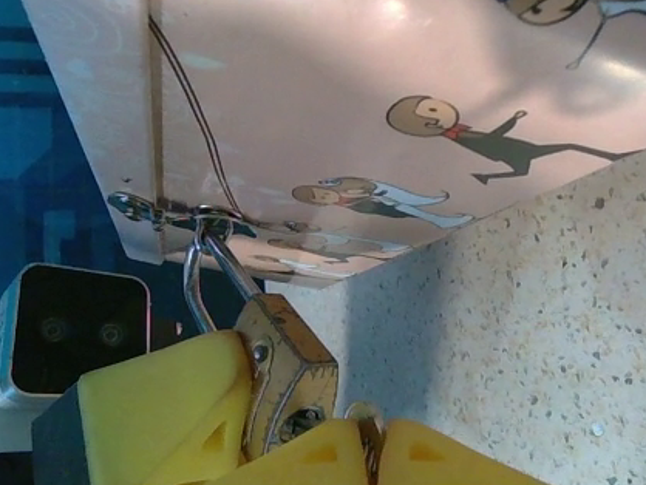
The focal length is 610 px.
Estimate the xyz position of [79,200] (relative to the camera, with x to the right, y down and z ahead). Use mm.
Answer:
(-288, -51, 738)

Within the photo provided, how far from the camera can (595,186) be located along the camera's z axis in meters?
0.16

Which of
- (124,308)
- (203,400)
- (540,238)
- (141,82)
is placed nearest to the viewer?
(141,82)

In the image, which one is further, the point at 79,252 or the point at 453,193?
the point at 79,252

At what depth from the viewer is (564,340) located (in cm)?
17.5

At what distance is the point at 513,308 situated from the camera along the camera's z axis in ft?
0.66

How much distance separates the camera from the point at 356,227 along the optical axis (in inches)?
6.12

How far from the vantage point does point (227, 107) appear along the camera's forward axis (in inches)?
3.90

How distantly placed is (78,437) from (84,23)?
8.2cm

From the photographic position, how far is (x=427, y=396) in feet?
0.90

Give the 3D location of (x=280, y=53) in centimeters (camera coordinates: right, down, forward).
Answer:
(-0.6, -2.5, 8.1)

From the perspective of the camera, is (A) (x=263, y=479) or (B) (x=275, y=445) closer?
(A) (x=263, y=479)

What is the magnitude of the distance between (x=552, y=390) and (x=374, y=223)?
0.08 metres

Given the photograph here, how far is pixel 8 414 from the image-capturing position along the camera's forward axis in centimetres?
18.7

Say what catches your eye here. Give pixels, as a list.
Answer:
- key [365, 414]

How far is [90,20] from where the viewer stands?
78mm

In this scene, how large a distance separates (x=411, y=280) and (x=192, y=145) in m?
0.18

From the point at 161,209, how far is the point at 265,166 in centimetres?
4.7
